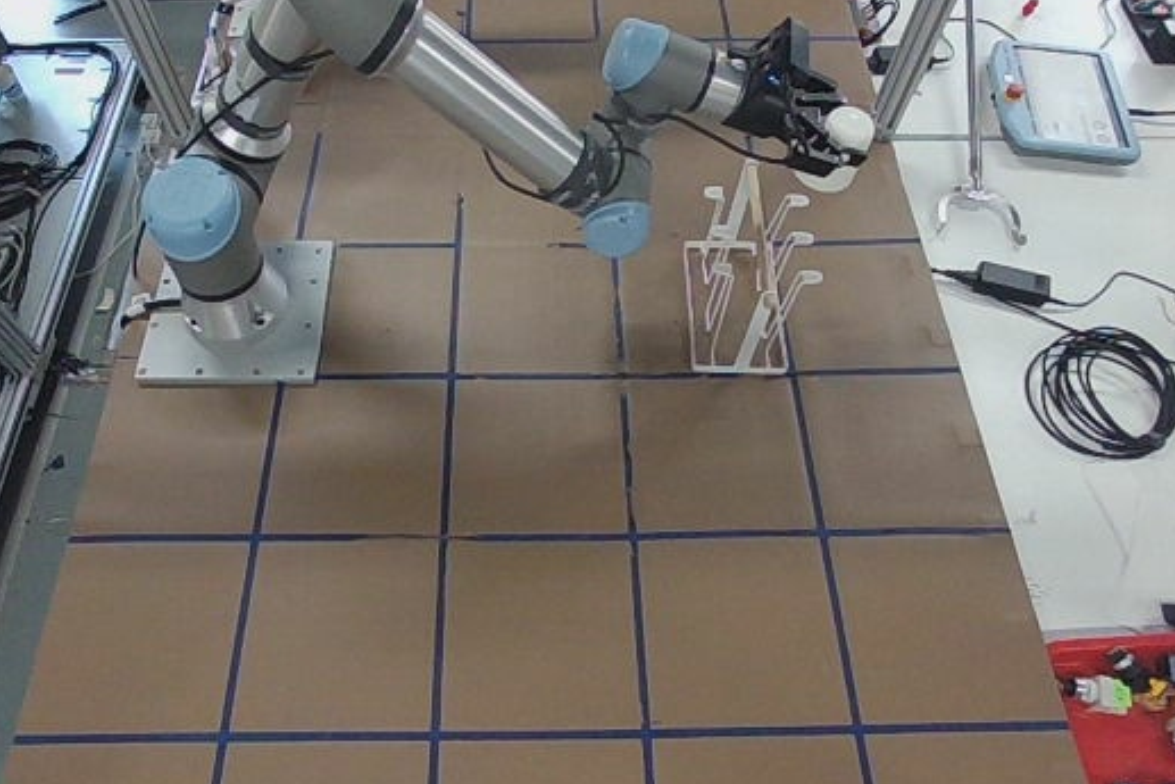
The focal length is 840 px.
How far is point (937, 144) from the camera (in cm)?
150.4
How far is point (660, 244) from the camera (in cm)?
129.8
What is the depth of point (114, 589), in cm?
103.1
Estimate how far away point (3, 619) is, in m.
1.832
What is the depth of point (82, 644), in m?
1.000
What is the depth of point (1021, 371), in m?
1.260
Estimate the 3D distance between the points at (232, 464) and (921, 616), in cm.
88.8
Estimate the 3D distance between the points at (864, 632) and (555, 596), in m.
0.369
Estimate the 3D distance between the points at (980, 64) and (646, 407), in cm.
102.0
